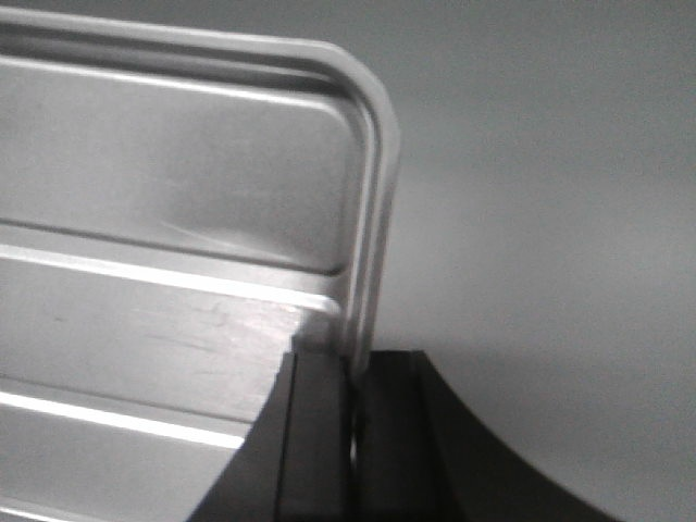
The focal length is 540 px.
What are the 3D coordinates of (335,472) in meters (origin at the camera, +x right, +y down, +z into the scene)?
(-0.002, 0.032, 0.076)

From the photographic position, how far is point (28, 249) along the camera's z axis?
0.131 m

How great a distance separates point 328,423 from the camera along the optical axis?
8.7 centimetres

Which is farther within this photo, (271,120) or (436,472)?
(271,120)

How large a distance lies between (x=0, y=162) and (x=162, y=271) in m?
0.044

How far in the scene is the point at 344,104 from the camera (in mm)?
110

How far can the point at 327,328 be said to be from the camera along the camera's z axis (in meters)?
0.120

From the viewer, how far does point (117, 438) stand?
13.8 cm

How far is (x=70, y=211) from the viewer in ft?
0.415

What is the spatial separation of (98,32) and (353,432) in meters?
0.093

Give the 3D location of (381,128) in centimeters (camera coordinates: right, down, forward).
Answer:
(0.7, -2.3, 10.7)

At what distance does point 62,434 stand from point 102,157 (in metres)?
0.074

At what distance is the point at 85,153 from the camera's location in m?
0.122

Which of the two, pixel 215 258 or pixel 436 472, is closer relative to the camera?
pixel 436 472

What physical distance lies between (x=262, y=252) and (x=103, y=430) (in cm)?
6.5

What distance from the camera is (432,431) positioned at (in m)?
0.083
